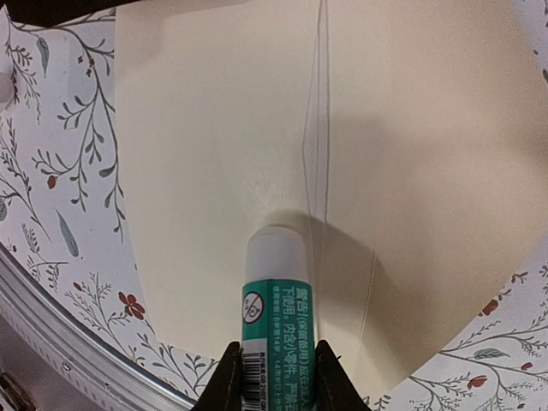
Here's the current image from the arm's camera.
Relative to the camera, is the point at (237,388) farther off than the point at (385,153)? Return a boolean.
false
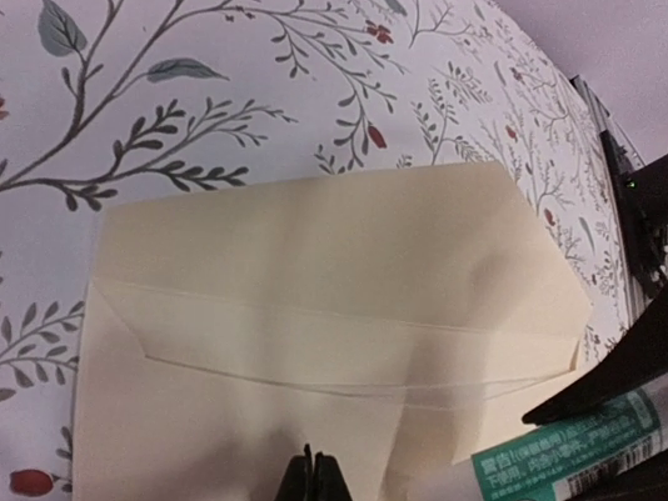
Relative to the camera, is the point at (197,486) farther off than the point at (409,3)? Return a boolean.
false
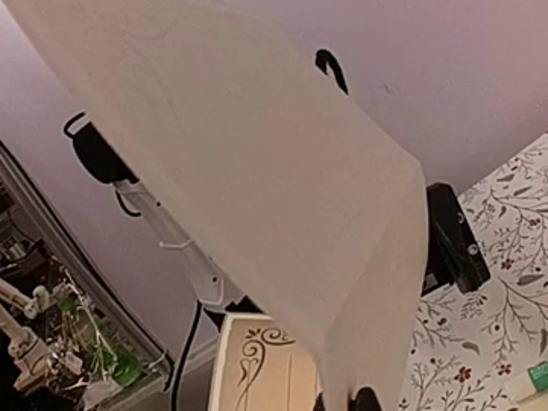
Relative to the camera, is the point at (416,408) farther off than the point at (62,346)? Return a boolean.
false
